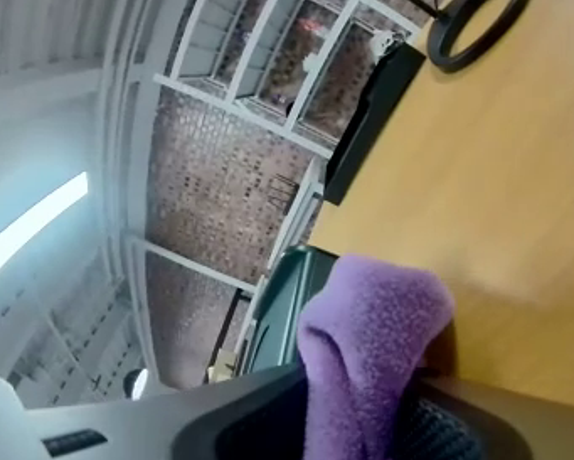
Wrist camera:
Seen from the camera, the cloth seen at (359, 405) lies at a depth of 69 millimetres.
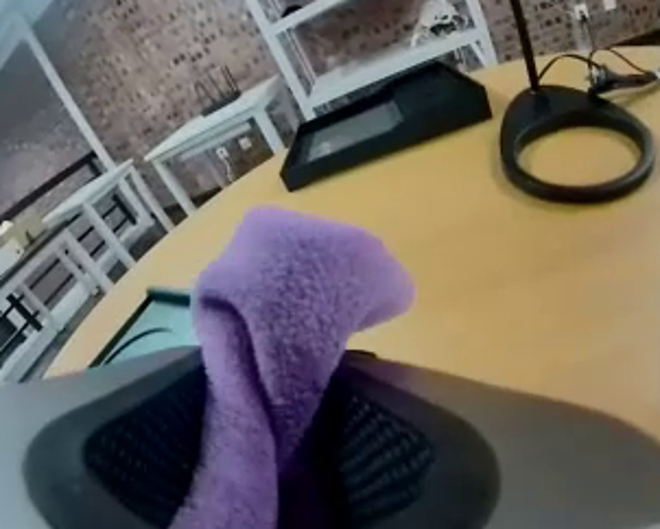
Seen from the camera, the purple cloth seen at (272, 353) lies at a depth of 81 millimetres.
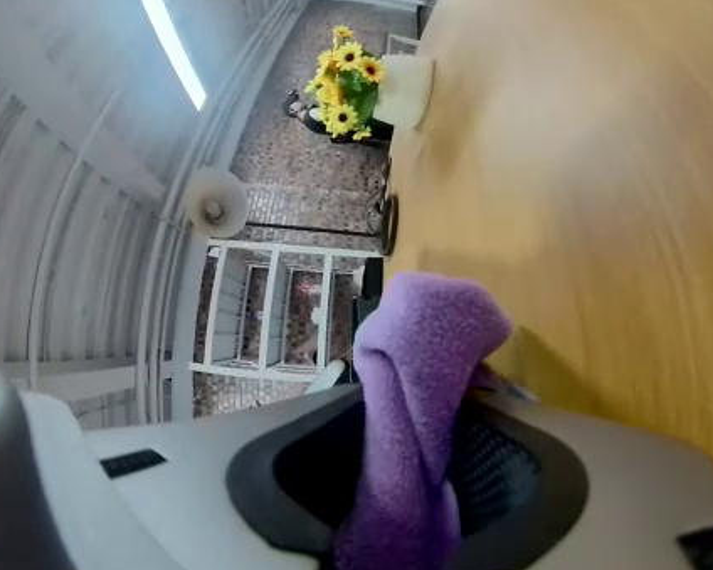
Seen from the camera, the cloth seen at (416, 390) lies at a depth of 80 millimetres.
